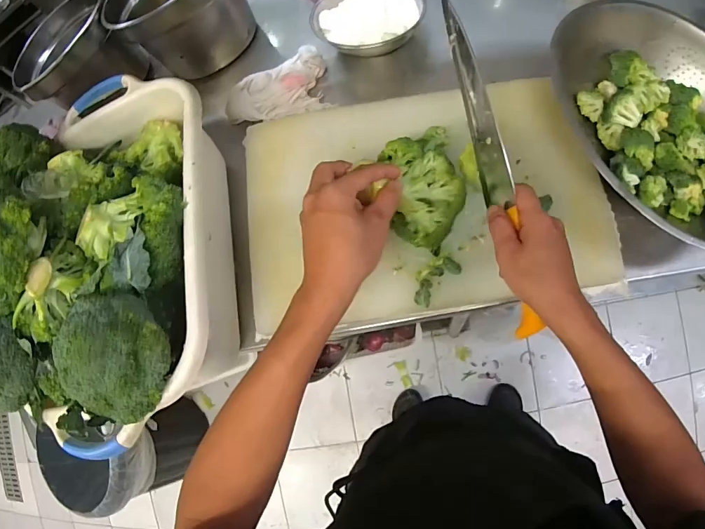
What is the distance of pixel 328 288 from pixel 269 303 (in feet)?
0.671

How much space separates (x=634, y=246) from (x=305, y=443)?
1.198 m

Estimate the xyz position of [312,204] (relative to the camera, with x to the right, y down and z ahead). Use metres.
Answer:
(-0.034, -0.051, 0.364)

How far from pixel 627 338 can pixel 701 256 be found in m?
0.875

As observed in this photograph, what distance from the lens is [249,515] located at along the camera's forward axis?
12.11 inches

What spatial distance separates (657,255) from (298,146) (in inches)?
20.60

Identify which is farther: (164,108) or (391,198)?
(164,108)

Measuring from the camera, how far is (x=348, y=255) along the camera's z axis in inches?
13.70

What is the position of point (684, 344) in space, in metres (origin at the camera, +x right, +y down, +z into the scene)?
(1.187, 0.244, 1.187)

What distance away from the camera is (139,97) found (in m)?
0.480

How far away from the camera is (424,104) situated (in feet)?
1.948

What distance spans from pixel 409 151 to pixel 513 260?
0.542 feet

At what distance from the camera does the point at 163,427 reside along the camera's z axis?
1.109 metres

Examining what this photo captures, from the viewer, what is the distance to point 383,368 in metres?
1.343

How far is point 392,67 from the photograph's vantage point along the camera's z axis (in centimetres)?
64.6

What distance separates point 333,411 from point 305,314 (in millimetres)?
1097

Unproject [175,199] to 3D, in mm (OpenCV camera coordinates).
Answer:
(-180, -71, 411)

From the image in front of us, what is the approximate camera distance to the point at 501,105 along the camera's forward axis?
20.38 inches

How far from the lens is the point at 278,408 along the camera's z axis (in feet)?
1.067
